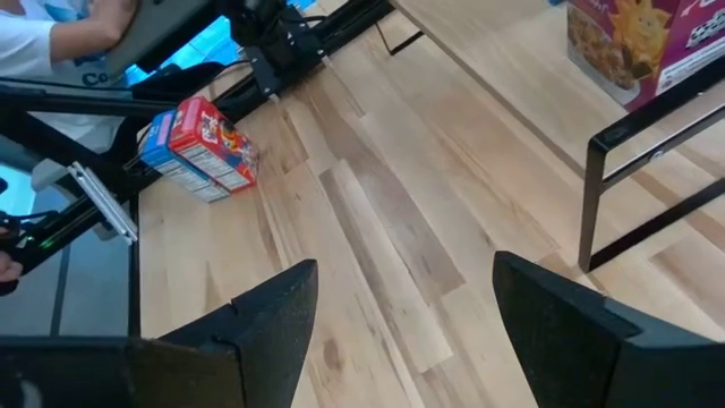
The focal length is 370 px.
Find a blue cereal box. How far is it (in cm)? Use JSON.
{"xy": [160, 158], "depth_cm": 47.1}
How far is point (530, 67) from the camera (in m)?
0.251
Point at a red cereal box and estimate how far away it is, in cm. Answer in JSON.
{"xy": [207, 142], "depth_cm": 46.7}
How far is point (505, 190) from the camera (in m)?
0.376
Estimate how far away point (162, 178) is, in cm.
65.2
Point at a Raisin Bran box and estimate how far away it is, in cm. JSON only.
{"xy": [642, 41], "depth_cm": 16.5}
